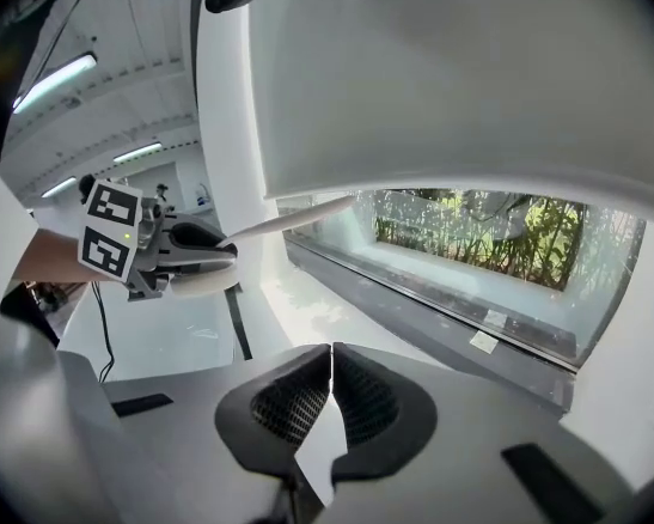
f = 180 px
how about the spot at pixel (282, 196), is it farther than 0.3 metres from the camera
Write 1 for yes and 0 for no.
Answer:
1
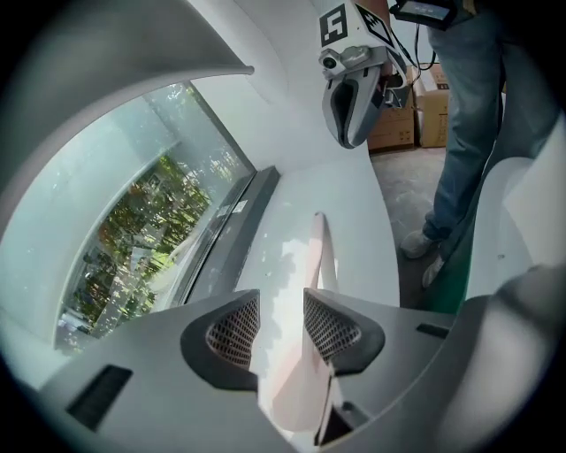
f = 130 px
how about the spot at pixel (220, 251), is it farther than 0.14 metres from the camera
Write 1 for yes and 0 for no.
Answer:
1
